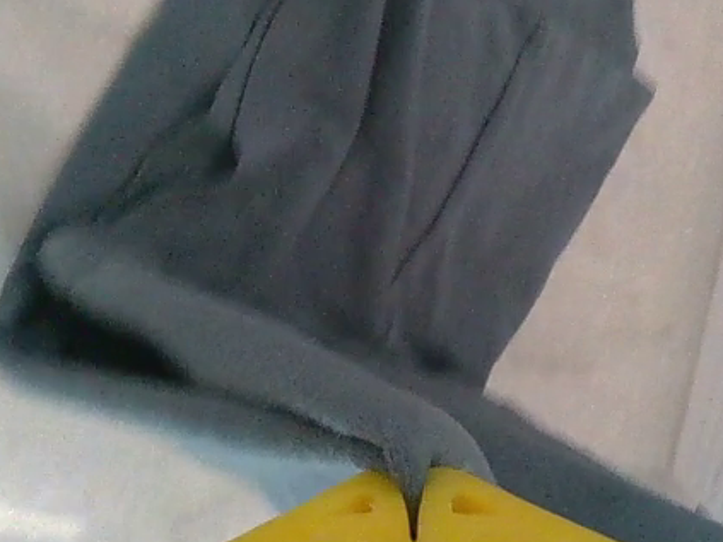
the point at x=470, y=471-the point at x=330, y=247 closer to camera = point at x=470, y=471
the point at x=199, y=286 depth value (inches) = 10.1
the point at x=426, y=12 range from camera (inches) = 10.8
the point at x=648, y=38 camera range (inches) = 14.7
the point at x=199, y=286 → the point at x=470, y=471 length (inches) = 7.1
